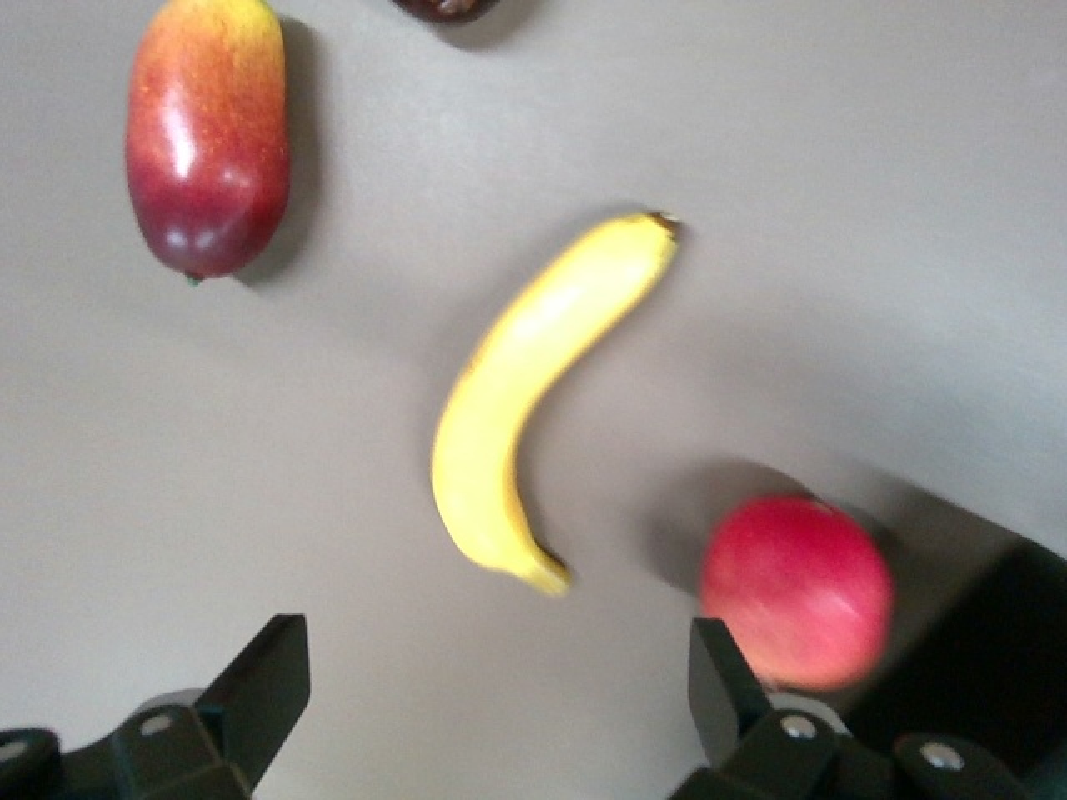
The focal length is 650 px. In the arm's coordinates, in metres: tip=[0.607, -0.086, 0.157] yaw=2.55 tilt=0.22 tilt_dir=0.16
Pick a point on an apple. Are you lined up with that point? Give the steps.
Apple: pixel (797, 582)
Going straight down, the gripper lands at: (569, 455)
Offset right in the image: about 0.096 m
Offset up in the image: about -0.026 m
Image right, in the arm's axes = (cos(yaw), sin(yaw)) = (cos(2.55), sin(2.55)) = (-0.830, 0.558)
Image up, in the arm's axes = (-sin(yaw), cos(yaw)) = (-0.558, -0.830)
Move = offset right * image right + offset up * image up = 0.096 * (-0.830, 0.558) + (-0.026) * (-0.558, -0.830) = (-0.065, 0.075) m
New position = tip + move = (0.607, -0.086) + (-0.065, 0.075) = (0.542, -0.011) m
Length of the move = sqrt((-0.065)^2 + 0.075^2) = 0.099 m
Lined up (within 0.02 m)? 0.099 >= 0.02, so no
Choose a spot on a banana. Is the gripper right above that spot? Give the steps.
Banana: pixel (606, 274)
Going straight down, the gripper lands at: (569, 455)
Offset right in the image: about 0.020 m
Offset up in the image: about 0.090 m
Image right, in the arm's axes = (cos(yaw), sin(yaw)) = (cos(2.55), sin(2.55)) = (-0.830, 0.558)
Image up, in the arm's axes = (-sin(yaw), cos(yaw)) = (-0.558, -0.830)
Move = offset right * image right + offset up * image up = 0.020 * (-0.830, 0.558) + 0.090 * (-0.558, -0.830) = (-0.067, -0.064) m
New position = tip + move = (0.607, -0.086) + (-0.067, -0.064) = (0.540, -0.150) m
Length of the move = sqrt((-0.067)^2 + (-0.064)^2) = 0.093 m
Lined up (within 0.02 m)? 0.093 >= 0.02, so no
